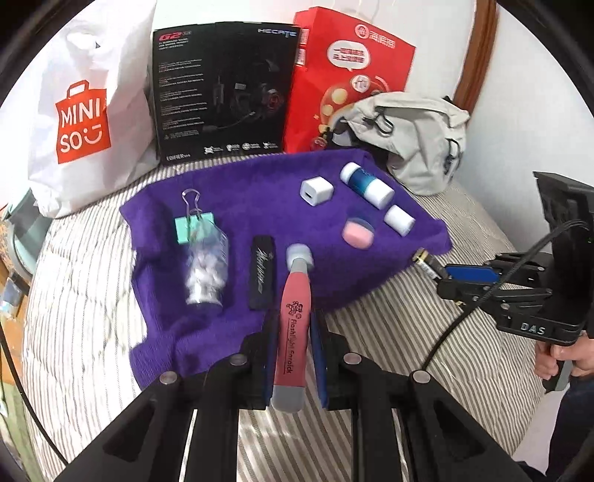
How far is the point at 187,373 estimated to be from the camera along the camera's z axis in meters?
0.135

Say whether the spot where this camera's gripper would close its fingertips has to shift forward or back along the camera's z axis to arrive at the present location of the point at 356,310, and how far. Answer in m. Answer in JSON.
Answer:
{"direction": "forward", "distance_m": 0.077}

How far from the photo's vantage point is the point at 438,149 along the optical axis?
28.6 centimetres

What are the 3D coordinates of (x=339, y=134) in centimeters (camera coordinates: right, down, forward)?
(8.1, -21.7, 35.5)

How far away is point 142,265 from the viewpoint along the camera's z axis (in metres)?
0.159

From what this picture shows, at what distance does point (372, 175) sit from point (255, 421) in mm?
321

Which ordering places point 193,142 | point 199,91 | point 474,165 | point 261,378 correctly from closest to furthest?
point 261,378 → point 199,91 → point 193,142 → point 474,165

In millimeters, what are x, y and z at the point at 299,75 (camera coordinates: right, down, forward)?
(9, -274, 264)

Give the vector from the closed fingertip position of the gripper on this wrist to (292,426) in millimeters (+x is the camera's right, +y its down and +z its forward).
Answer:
(0, 93, 7)

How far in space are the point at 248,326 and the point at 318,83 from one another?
0.346 meters

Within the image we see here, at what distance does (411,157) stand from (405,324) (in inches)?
10.96

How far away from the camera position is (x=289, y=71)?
0.850 feet

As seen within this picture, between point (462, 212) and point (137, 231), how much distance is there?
542 millimetres

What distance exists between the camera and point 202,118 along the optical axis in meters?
0.277

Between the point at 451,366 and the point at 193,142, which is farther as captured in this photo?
the point at 193,142

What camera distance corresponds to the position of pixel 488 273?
151 mm

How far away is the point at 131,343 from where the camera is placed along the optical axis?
155mm

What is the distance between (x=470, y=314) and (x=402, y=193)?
0.195m

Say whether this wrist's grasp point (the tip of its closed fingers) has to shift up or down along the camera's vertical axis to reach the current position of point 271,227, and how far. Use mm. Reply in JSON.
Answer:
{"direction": "up", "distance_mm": 68}

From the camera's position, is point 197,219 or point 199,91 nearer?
point 197,219

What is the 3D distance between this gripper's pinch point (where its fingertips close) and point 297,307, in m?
0.013

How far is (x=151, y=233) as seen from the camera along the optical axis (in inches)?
7.30

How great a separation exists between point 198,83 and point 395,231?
0.346 metres

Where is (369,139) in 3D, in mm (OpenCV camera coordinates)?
(121, -187, 314)

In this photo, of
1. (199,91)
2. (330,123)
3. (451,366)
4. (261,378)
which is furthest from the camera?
(330,123)

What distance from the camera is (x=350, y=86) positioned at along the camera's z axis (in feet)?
0.932

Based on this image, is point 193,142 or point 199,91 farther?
point 193,142
